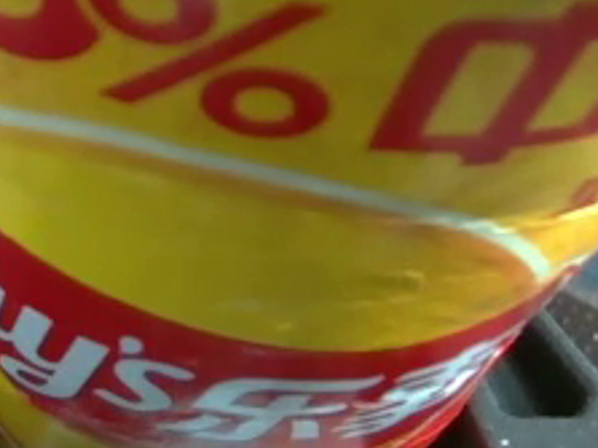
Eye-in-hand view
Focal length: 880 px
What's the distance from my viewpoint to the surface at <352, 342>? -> 6.3 centimeters
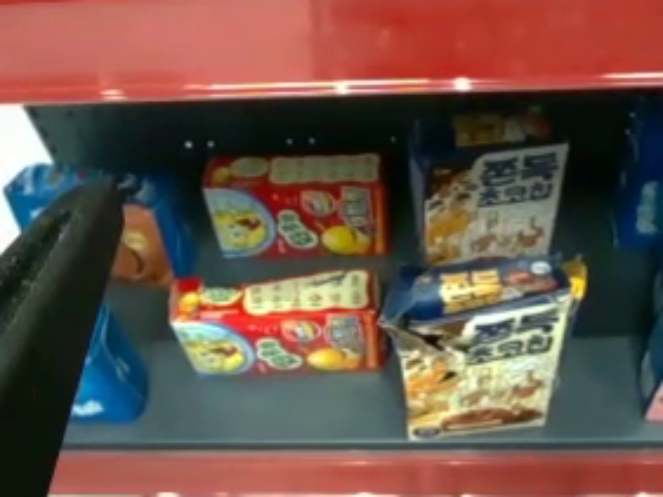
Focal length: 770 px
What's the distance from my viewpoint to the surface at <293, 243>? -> 71.8 centimeters
